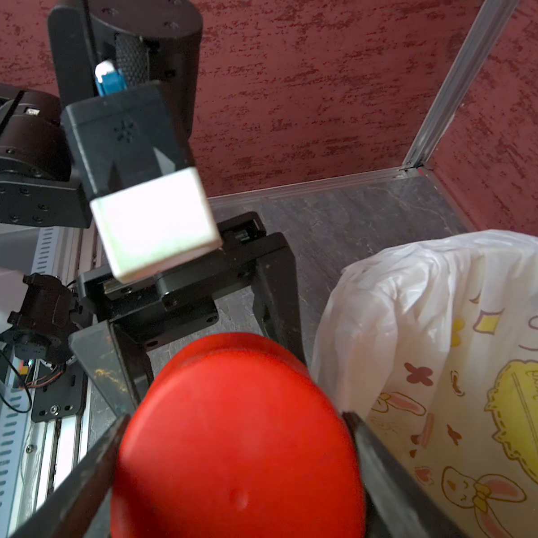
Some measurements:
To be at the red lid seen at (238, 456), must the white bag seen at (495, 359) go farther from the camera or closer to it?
Closer.
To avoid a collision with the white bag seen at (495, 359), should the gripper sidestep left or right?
Left.
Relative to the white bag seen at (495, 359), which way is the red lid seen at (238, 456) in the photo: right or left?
Left.
